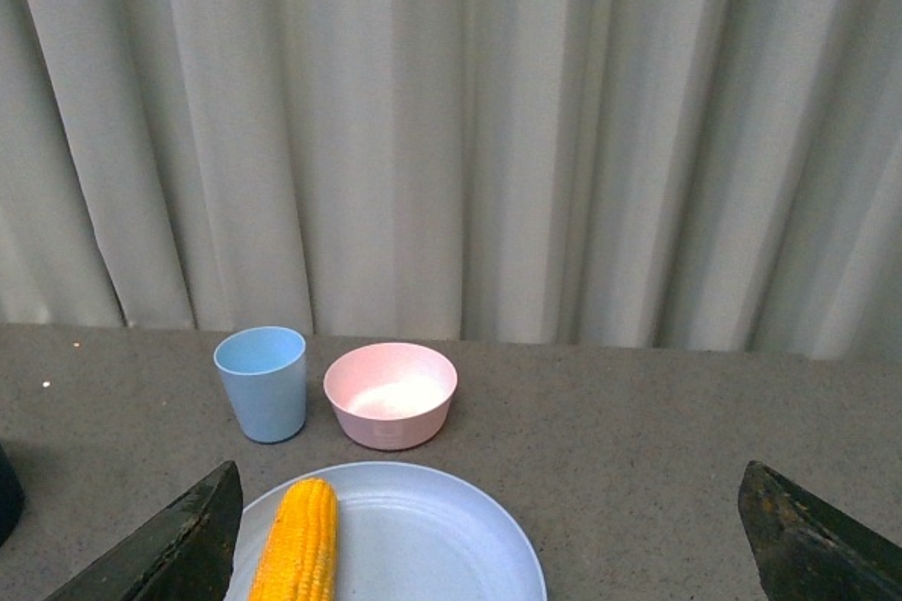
1. I'm trying to aim at the plate at (x=439, y=600) — tell me the sideways and up/down shift.
0.1 inches to the left, then 10.7 inches down
2. How far to go forward till I'm level with the plate at (x=439, y=600)?
7.0 inches
